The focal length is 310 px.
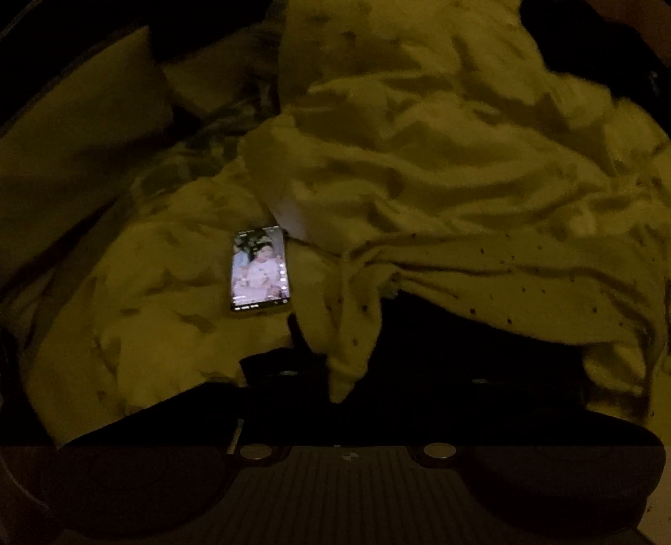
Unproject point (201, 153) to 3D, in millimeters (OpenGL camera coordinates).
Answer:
(-247, 224, -466)

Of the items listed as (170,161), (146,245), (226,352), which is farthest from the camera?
(170,161)

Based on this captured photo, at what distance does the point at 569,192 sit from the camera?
10.84 inches

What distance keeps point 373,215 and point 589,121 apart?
336mm

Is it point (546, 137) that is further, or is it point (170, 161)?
point (170, 161)

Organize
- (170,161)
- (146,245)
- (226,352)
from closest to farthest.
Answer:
(226,352) < (146,245) < (170,161)

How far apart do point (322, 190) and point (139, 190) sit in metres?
0.355

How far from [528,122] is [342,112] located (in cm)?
24.3

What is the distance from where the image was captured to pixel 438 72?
342 millimetres

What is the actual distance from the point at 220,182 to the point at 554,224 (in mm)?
416

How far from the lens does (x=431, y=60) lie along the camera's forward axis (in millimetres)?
344

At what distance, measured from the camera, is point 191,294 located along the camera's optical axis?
11.02 inches

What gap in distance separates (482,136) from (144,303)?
42.0 cm

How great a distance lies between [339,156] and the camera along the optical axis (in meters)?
0.327

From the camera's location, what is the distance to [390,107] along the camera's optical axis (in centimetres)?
34.9

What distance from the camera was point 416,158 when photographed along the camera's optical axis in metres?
0.320

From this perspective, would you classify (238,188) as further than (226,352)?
Yes

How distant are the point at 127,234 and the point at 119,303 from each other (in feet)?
0.380

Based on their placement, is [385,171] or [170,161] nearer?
[385,171]

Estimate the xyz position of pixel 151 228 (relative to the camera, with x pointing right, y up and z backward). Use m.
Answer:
(-0.241, 0.069, -0.333)

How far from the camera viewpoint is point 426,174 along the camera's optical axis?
310 mm

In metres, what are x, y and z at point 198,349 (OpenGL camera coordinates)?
(-0.121, -0.055, -0.237)

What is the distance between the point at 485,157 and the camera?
1.019 ft
